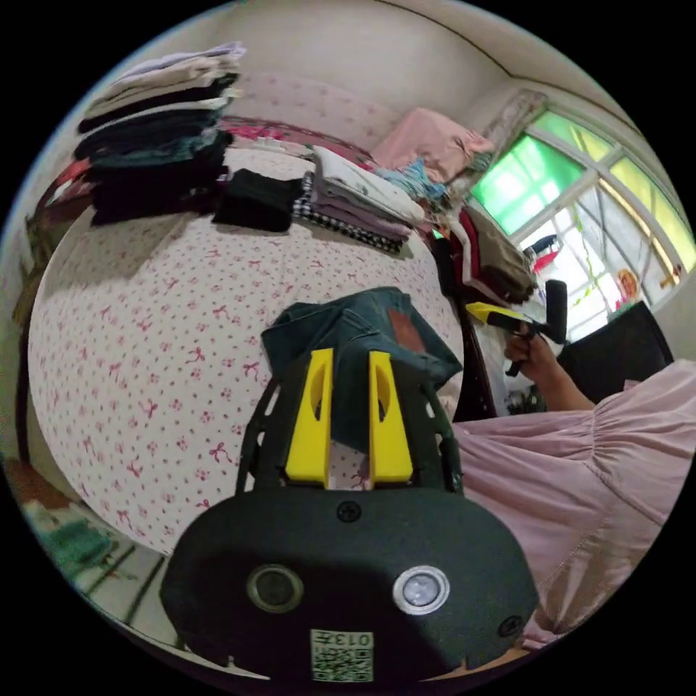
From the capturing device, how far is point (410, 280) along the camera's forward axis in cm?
59.0

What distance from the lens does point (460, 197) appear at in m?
1.39

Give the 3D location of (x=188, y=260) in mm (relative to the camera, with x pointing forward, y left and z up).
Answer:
(298, 316, 181)

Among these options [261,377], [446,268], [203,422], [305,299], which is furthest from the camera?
[446,268]

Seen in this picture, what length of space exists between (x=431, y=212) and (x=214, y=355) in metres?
1.74

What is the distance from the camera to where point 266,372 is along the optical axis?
29.5 cm

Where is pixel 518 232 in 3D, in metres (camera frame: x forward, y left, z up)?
(1.108, -1.318, 0.955)

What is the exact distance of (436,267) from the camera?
723 mm

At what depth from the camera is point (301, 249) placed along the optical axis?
0.44 meters

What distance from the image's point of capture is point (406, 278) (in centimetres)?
58.0

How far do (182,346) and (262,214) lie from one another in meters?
0.33

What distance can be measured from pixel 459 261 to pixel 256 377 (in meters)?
0.69

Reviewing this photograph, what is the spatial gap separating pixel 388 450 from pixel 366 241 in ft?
2.02

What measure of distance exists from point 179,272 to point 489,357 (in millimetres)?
854

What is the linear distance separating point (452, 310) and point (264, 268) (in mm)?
583

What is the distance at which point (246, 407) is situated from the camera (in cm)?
26.2

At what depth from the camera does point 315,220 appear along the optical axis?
1.568 feet

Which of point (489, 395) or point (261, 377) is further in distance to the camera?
point (489, 395)

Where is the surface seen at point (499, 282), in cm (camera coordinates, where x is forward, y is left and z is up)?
(52.2, -46.8, 22.5)

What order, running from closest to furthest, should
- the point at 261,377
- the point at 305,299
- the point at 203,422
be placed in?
the point at 203,422
the point at 261,377
the point at 305,299

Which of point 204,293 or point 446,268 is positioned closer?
point 204,293

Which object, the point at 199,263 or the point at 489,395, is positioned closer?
the point at 199,263

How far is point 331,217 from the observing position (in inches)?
19.07
